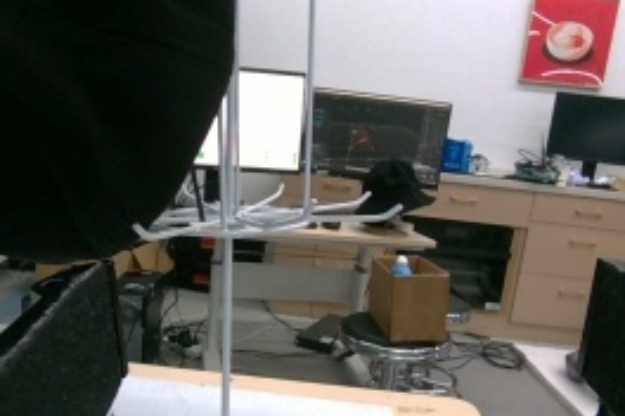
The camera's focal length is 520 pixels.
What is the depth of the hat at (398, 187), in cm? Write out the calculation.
Real size ≈ 18.7 cm
Edge pixels: (363, 187), (420, 187)
Size in pixels = 420 − 363 = 57 px
Depth = focal length × real size / size in pixels = 520 × 18.7 / 57 = 170.6 cm
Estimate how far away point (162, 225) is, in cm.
26.8
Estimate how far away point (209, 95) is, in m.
0.224
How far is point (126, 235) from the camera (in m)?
0.240
